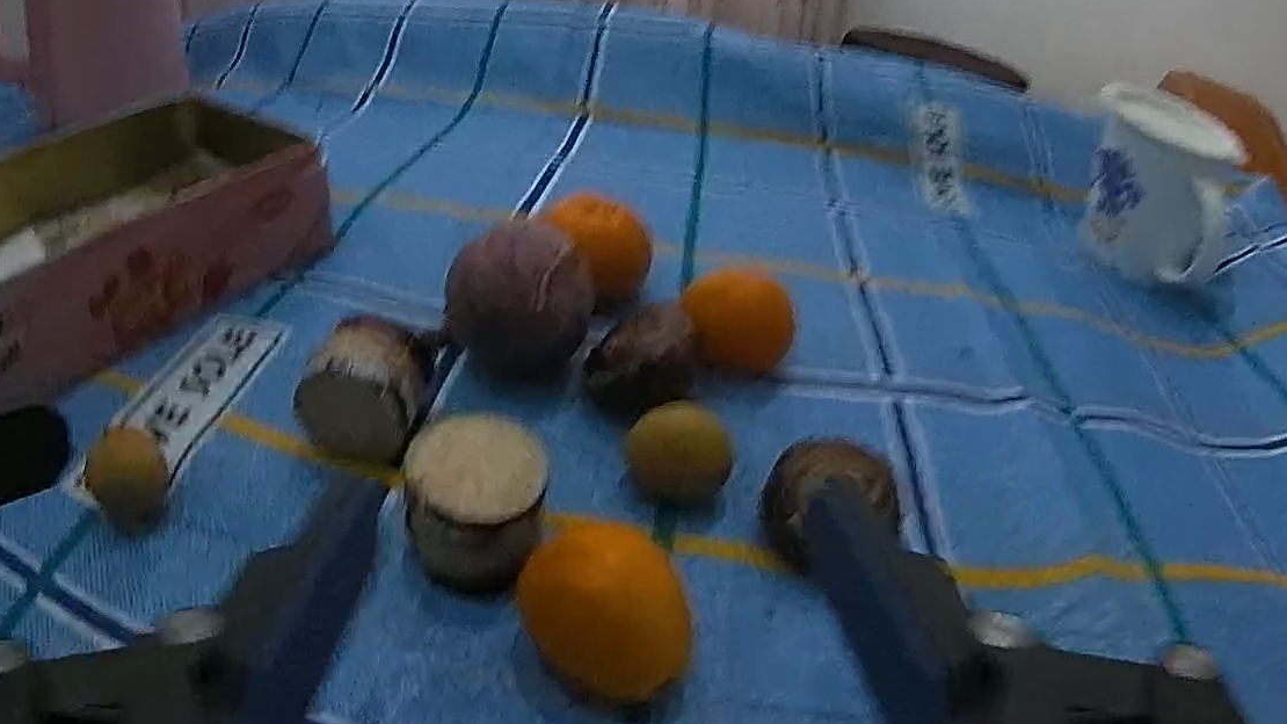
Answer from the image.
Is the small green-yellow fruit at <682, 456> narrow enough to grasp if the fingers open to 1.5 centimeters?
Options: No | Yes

No

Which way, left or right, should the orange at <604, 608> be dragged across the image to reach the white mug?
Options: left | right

right

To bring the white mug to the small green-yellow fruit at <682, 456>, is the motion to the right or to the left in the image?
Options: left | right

left

